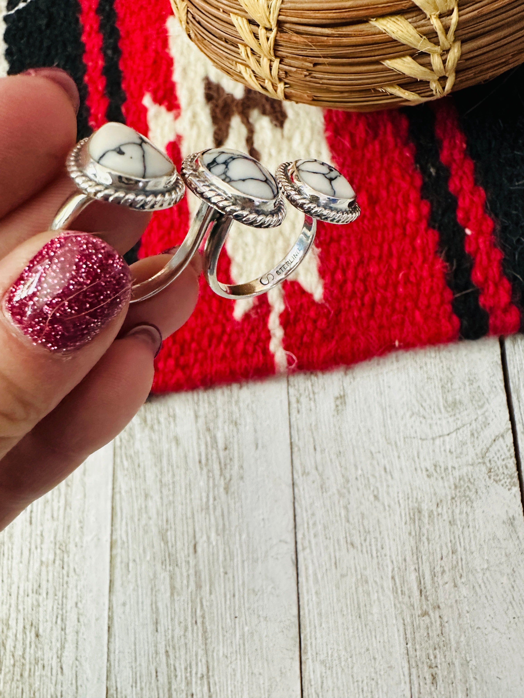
Along its longest axis, the white howlite stone near (128, 152) measures 1.3 centimeters.
The physical length of the silver setting near (121, 183) comes to roughly 1.7 centimeters.
Measured point to point, the silver setting near (121, 183) and the adjustable knuckle ring near (219, 193) are 1.6 centimeters apart.
